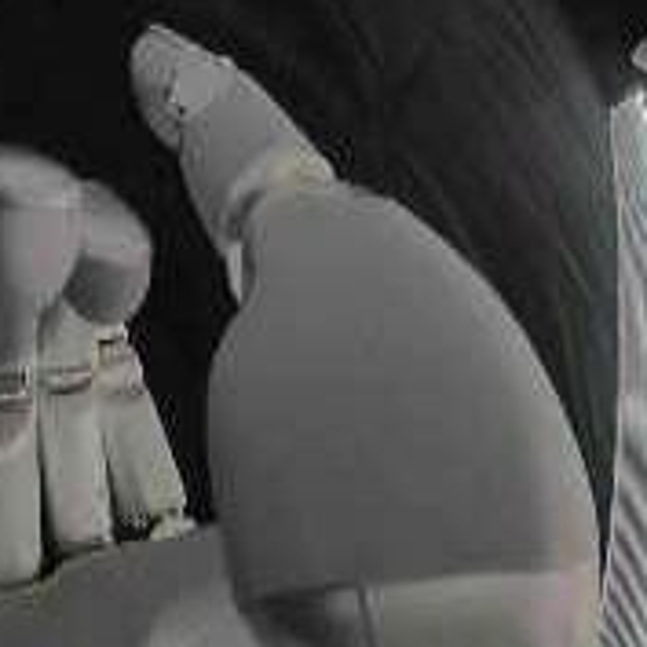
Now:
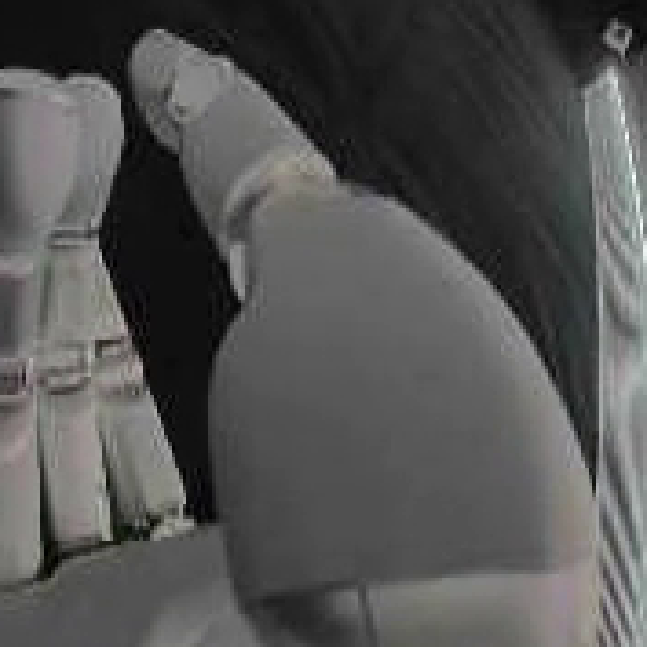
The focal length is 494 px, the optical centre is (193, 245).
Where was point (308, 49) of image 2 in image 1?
[338, 54]
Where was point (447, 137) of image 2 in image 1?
[472, 148]
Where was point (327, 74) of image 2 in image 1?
[356, 80]
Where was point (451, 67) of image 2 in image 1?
[478, 78]
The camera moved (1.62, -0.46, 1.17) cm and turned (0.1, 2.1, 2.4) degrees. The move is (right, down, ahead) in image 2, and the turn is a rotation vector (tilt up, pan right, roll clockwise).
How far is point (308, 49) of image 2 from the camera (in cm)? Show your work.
Match in image 1: (338, 54)
Lens distortion: too large to triangulate
Depth by eye ≈ 109.6 cm
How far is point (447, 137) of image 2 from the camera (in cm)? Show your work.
Match in image 1: (472, 148)
Lens distortion: too large to triangulate
Depth by eye ≈ 132.6 cm
